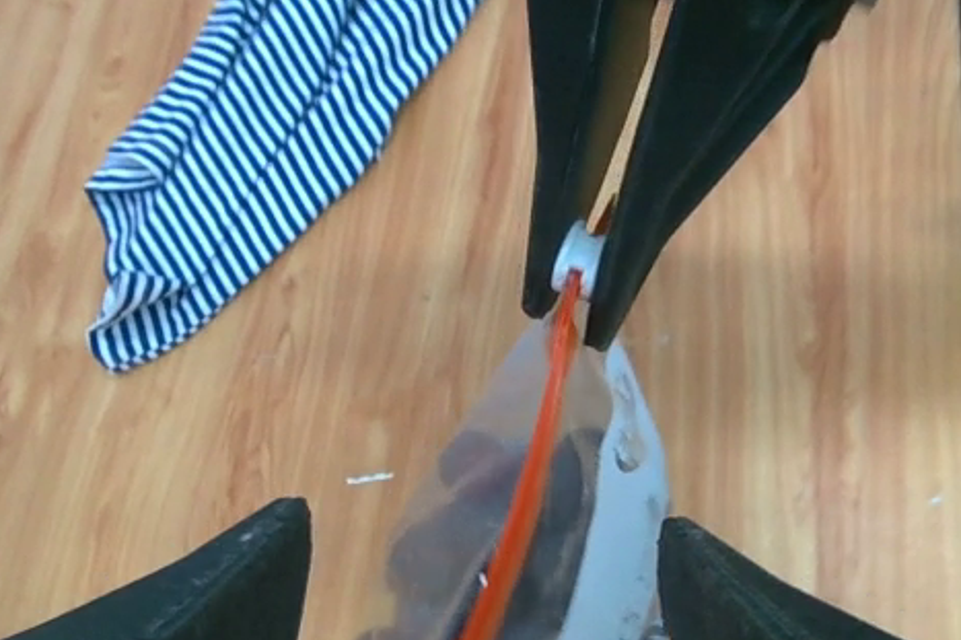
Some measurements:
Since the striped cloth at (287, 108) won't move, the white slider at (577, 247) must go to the left in the image to meet it.
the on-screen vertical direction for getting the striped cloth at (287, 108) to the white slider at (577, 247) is down
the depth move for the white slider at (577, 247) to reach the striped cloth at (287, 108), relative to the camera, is farther
